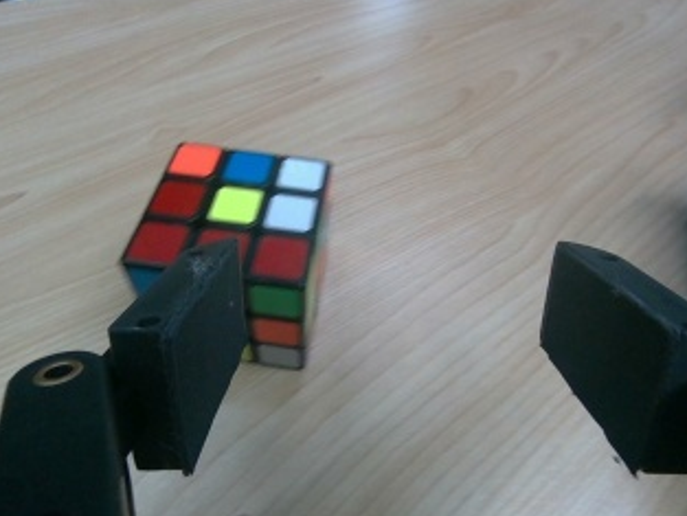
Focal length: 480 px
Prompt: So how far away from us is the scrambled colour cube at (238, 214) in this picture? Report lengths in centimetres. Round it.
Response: 15

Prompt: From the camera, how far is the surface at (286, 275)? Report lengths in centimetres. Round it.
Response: 14

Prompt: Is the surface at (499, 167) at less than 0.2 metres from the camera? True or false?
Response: False

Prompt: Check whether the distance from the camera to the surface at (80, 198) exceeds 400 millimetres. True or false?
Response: False

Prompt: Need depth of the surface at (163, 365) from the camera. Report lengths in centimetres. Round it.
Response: 7

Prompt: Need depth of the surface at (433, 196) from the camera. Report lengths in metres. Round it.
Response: 0.24

